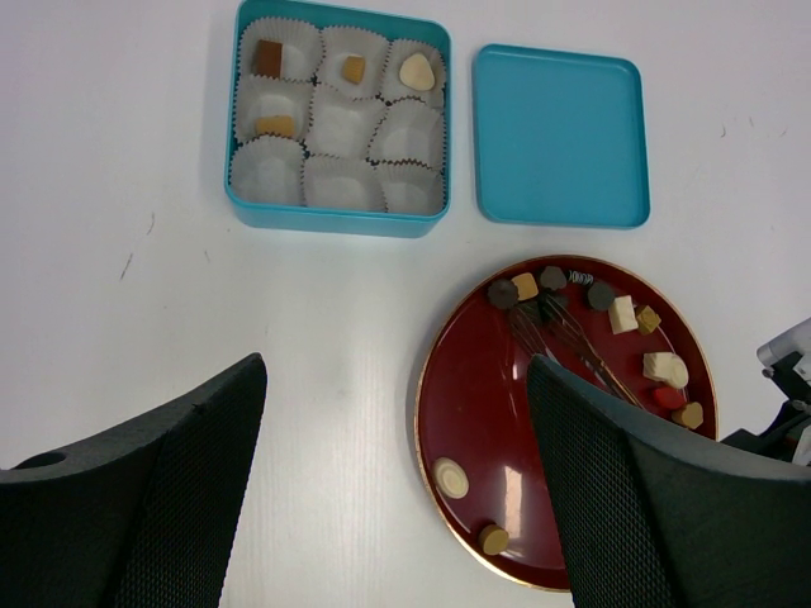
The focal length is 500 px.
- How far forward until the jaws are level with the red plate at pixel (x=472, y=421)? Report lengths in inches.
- 5.0 inches.
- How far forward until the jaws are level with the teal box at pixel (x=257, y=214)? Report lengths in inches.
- 9.3 inches.
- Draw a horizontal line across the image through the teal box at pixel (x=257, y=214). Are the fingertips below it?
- Yes.
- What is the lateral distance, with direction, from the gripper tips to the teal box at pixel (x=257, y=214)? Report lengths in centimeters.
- Left 11.6 centimeters.
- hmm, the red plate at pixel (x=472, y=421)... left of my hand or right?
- Right.
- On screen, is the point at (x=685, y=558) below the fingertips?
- Yes.
